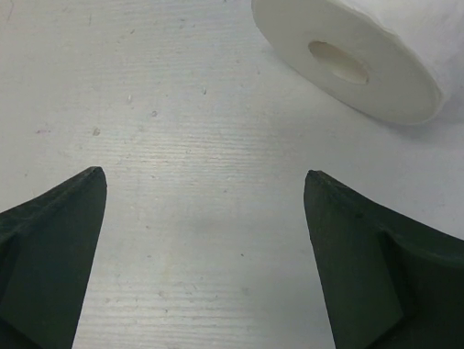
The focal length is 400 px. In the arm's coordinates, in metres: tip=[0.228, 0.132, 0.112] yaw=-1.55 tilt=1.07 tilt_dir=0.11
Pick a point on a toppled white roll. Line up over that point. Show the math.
Toppled white roll: at (383, 9)
Where the gripper would land: (232, 189)
Error right in the image ≈ 0.071 m
Error up in the image ≈ 0.065 m
Image right, in the arm's axes = (cos(yaw), sin(yaw)) = (cos(-1.55), sin(-1.55)) = (0.021, -1.000)
Image up, in the arm's axes = (-sin(yaw), cos(yaw)) = (1.000, 0.021)
Move = error right * image right + error up * image up = 0.071 * (0.021, -1.000) + 0.065 * (1.000, 0.021) = (0.066, -0.070) m
Goal = tip + move = (0.228, 0.132) + (0.066, -0.070) = (0.294, 0.062) m
Distance to move = sqrt(0.066^2 + (-0.070)^2) = 0.096 m
Lined up before moving (within 0.02 m)? 0.096 >= 0.02, so no
